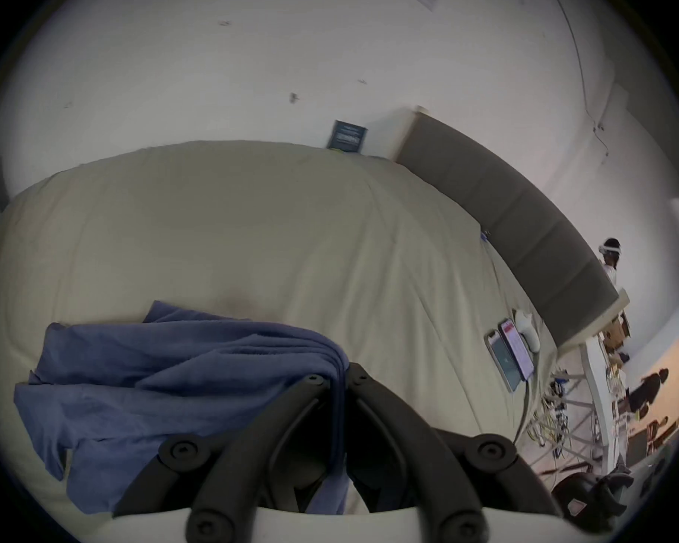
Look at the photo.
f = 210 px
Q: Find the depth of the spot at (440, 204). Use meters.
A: 0.715 meters
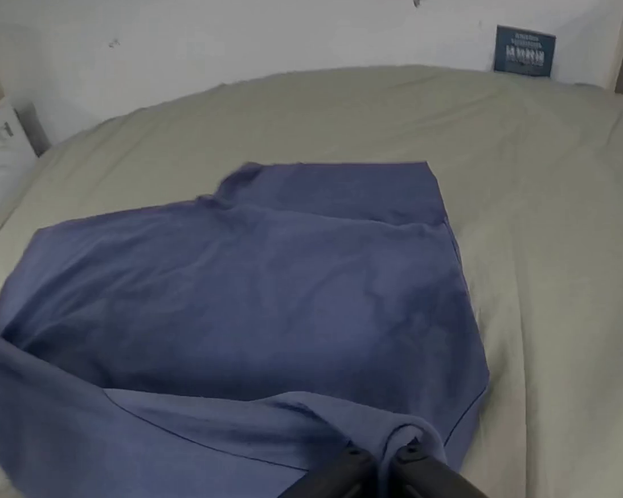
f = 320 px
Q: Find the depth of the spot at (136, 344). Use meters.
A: 0.244 meters
